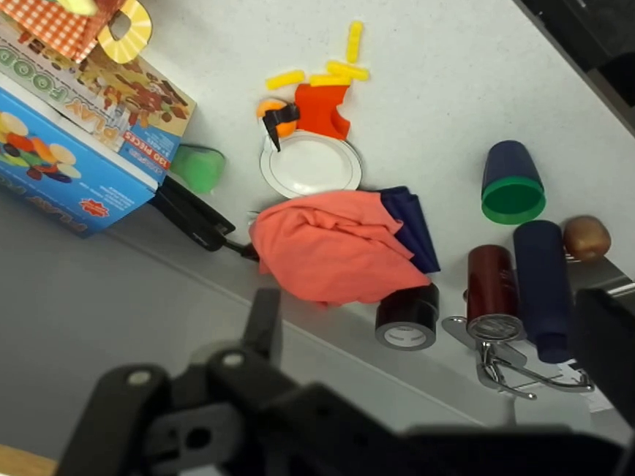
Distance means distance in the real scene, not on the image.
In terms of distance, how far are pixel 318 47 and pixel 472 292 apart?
471 mm

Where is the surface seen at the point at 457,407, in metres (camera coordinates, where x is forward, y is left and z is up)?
(1.207, -0.315, -0.383)

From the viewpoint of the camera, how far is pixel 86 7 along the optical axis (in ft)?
1.691

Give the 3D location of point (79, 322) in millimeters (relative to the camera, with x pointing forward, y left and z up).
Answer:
(777, 344, -123)

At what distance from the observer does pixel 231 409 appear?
10.8 centimetres

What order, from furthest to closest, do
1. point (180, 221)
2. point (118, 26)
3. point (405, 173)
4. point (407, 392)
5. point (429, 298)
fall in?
point (407, 392), point (429, 298), point (180, 221), point (405, 173), point (118, 26)

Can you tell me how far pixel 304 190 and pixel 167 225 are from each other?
27.0 centimetres

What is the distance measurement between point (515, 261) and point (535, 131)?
282 millimetres

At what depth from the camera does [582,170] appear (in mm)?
755

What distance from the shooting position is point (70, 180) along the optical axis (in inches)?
25.56

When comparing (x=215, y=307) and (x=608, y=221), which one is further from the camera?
(x=215, y=307)

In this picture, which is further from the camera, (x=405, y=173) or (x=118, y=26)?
(x=405, y=173)

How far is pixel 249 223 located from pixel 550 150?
0.504 metres

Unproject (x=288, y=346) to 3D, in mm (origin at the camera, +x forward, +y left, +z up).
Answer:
(998, 54, -202)

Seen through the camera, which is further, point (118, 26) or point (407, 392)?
point (407, 392)

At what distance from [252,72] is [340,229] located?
0.291m

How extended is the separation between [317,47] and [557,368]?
0.905 metres

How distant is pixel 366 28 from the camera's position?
63.3 cm

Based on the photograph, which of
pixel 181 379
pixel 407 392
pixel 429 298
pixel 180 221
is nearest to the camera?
pixel 181 379

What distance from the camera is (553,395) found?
1.281m

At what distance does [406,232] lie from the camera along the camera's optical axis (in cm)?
88.4

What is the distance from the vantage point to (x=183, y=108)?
0.733 meters

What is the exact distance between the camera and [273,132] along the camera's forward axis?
0.704 metres
